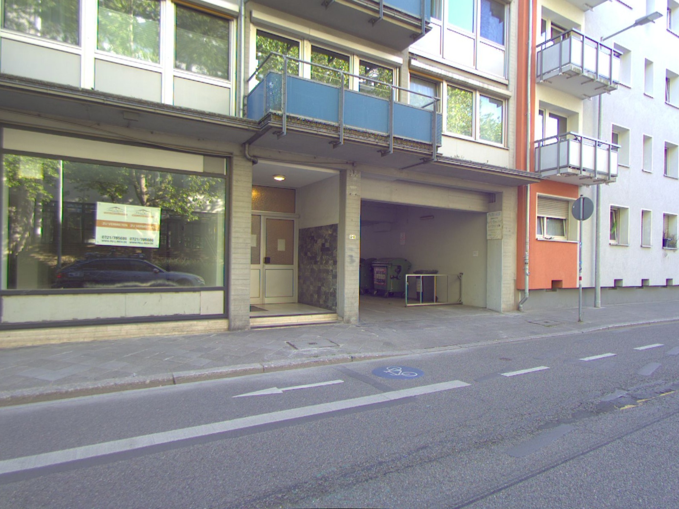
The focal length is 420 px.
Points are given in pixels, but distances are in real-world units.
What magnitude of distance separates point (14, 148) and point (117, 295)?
8.78 ft

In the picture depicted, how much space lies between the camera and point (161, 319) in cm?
762

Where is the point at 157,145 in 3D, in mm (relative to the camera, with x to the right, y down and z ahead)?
(-3271, -1880, 7558)

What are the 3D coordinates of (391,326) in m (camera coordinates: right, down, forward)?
(1.13, 1.51, 9.04)

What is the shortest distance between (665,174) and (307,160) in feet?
51.9

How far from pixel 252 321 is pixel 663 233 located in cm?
1741

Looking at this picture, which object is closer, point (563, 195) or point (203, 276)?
point (203, 276)

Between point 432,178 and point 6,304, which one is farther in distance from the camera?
point 432,178

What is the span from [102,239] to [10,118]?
7.05 ft

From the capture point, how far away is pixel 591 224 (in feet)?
46.2

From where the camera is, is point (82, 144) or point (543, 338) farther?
point (543, 338)

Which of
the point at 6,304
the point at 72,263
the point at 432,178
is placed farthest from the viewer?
the point at 72,263

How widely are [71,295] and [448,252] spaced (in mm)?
10815

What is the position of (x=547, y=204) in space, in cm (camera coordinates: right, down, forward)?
(665, -153, 1331)

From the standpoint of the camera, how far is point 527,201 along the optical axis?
12411 millimetres

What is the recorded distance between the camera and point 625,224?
15.2 metres

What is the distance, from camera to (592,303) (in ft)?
45.2

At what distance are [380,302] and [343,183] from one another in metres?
4.46

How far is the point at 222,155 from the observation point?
8188 mm

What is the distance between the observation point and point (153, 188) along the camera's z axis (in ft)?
32.8

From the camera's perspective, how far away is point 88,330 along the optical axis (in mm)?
7058

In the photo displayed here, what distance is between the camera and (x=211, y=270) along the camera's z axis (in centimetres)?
885

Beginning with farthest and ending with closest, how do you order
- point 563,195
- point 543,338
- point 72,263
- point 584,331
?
point 72,263, point 563,195, point 584,331, point 543,338
